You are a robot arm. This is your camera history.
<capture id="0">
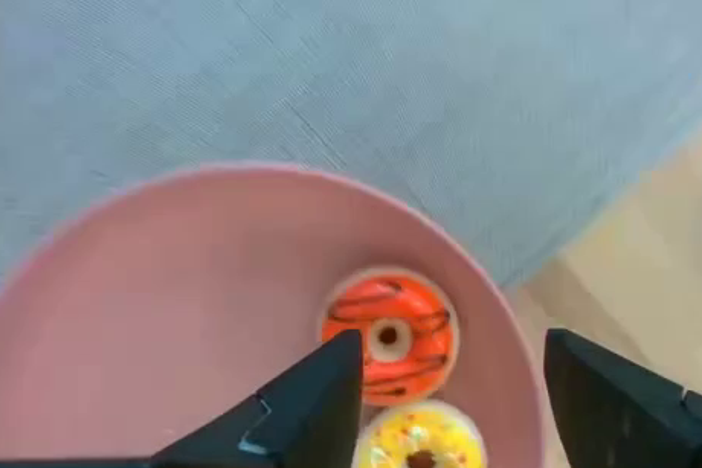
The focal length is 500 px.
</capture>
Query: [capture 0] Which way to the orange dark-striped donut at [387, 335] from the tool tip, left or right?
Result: Left.
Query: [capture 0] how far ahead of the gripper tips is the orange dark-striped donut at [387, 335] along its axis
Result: 0.064 m.
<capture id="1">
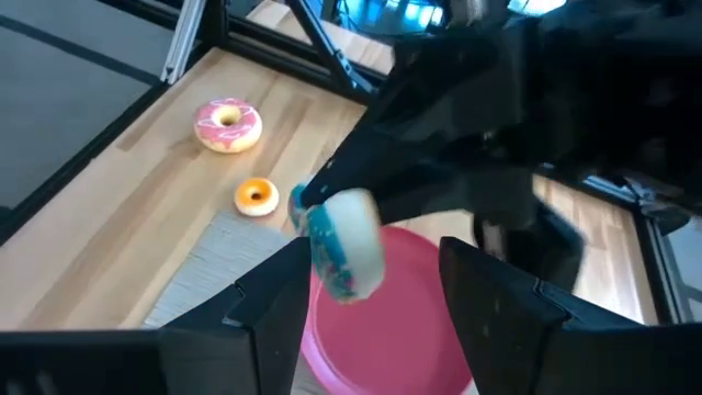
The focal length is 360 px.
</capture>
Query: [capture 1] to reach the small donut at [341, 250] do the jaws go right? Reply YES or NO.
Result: NO.
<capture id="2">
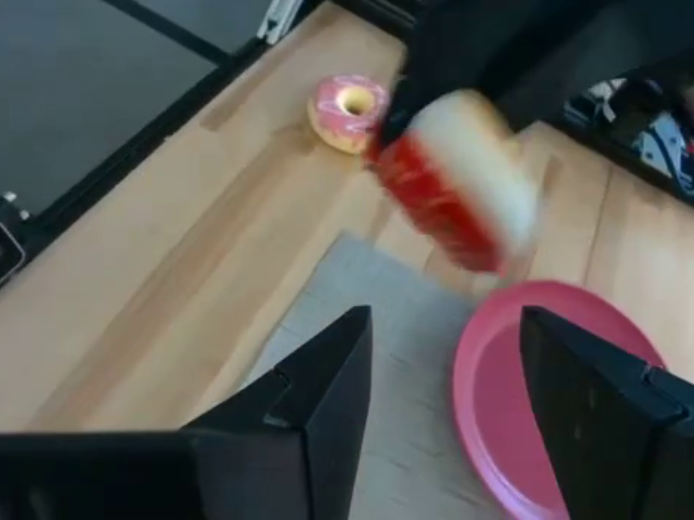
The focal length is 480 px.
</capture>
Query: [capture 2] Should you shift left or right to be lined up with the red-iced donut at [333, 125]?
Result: Left.
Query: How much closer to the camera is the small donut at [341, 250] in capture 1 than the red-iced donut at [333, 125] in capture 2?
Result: 0.315 m.
